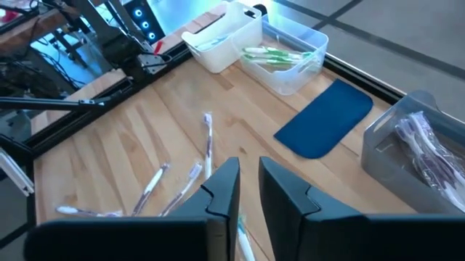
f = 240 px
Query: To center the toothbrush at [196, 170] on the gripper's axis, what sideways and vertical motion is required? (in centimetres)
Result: In the tool frame, pointing the fingers straight at the toothbrush at [196, 170] calls for a shift of 8.0 centimetres to the left and 18.9 centimetres down.
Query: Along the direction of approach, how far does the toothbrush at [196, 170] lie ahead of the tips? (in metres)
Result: To be level with the toothbrush at [196, 170], the gripper must still advance 0.318 metres.
